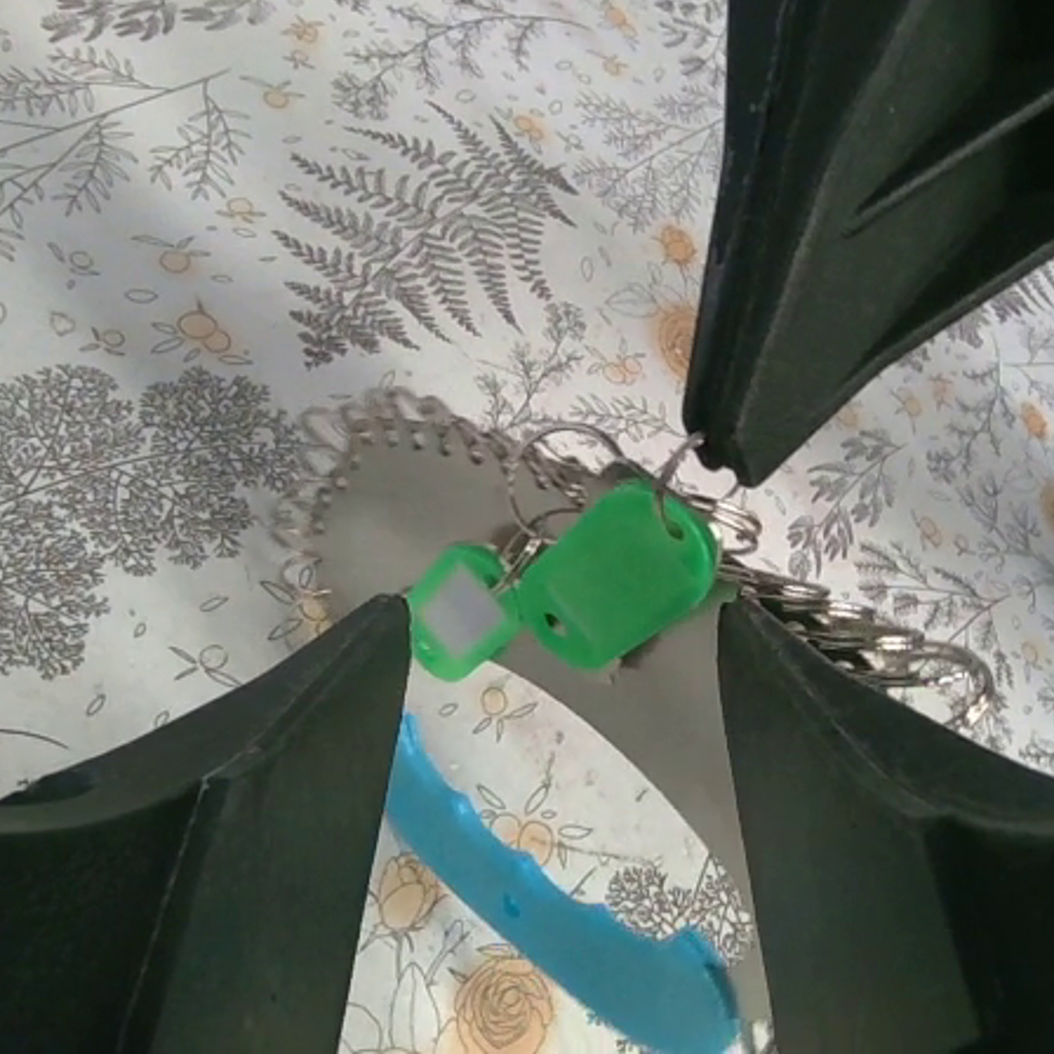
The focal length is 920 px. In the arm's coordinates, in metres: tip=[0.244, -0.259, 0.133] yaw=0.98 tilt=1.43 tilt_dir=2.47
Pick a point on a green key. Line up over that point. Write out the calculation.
Green key: at (631, 570)
Going straight down, the gripper lands at: (558, 615)
Error right in the picture ≈ 0.000 m
Error up in the picture ≈ -0.002 m
Picture right, in the arm's axes = (cos(yaw), sin(yaw)) = (cos(0.98), sin(0.98)) = (0.557, 0.830)
Picture up, in the arm's axes = (-sin(yaw), cos(yaw)) = (-0.830, 0.557)
Move = error right · picture right + error up · picture up = 0.000 · (0.557, 0.830) + (-0.002) · (-0.830, 0.557) = (0.002, -0.001) m
Target = tip + move = (0.244, -0.259) + (0.002, -0.001) = (0.246, -0.260) m
Distance to move = √(0.002² + (-0.001)²) = 0.002 m
Lined up before the move (within 0.02 m)? 0.002 < 0.02, so yes
